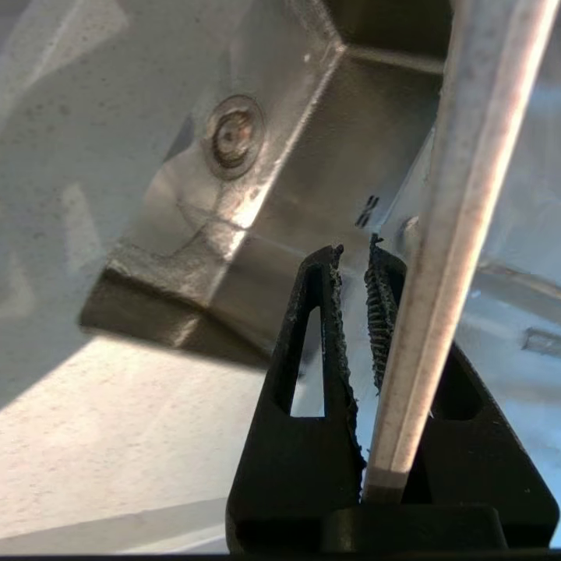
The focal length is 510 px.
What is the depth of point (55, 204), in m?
0.287
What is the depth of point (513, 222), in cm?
73.6
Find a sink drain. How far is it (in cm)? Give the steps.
Pixel: (234, 125)
Endpoints: (219, 176), (246, 96)
Apparent span = sqrt((246 - 219)^2 + (176 - 96)^2) = 84 px
Actual span ≈ 11.4 cm
Depth = focal length * actual span / apparent span = 510 * 11.4 / 84 = 69.2 cm
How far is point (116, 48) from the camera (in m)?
0.280
